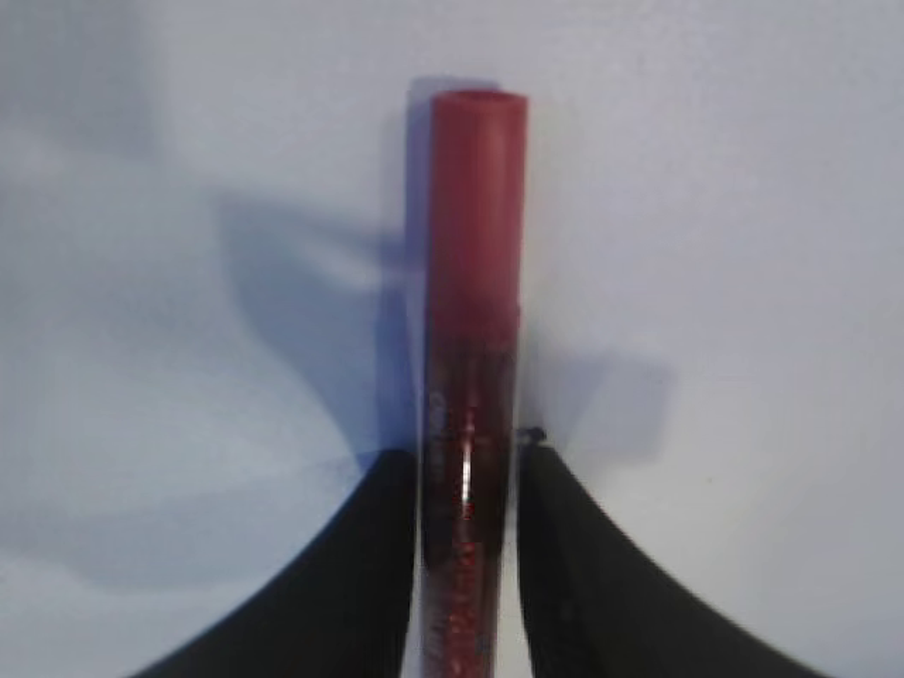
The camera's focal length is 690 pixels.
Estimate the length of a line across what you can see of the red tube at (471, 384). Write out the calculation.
True size ~ 1.2 cm
Endpoints: (426, 383), (513, 386)
Size in pixels = sqrt((513 - 426)**2 + (386 - 383)**2) = 87 px
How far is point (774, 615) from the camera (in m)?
0.141
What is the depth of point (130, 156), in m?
0.088
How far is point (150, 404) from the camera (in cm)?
10.3
